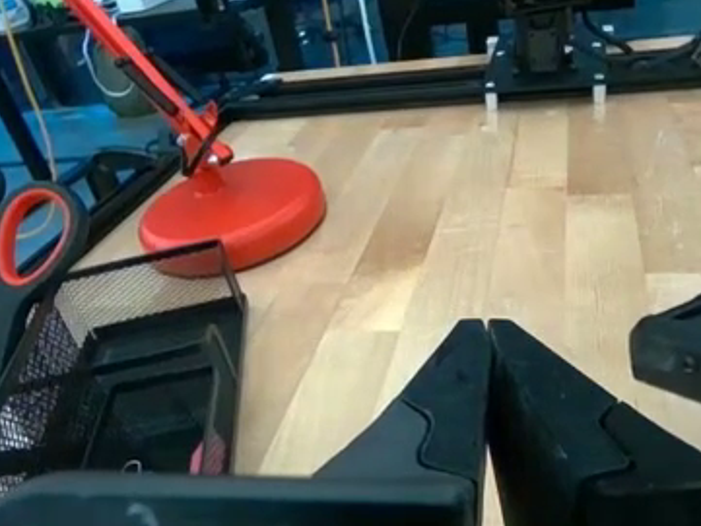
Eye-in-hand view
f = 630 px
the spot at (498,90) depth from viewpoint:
0.627 m
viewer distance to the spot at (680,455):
0.059 m
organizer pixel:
(125,400)
